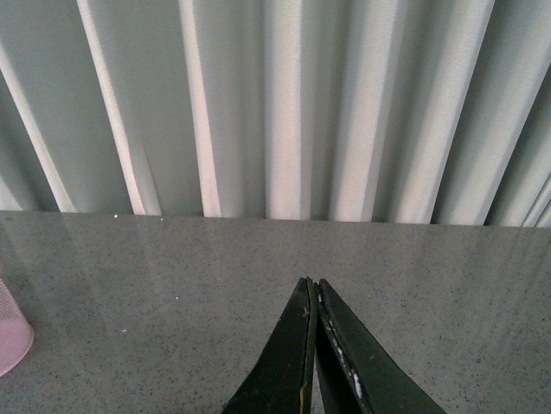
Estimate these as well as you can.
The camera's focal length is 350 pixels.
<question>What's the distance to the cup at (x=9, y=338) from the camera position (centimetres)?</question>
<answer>Around 34.3 cm.</answer>
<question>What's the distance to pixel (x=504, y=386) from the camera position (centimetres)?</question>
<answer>Around 33.1 cm.</answer>
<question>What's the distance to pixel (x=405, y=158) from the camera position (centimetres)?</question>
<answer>Around 54.3 cm.</answer>
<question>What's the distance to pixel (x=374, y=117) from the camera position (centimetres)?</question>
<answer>Around 47.6 cm.</answer>
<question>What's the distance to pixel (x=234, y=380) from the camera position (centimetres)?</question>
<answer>Around 33.4 cm.</answer>
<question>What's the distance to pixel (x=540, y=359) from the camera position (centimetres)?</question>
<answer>Around 35.5 cm.</answer>
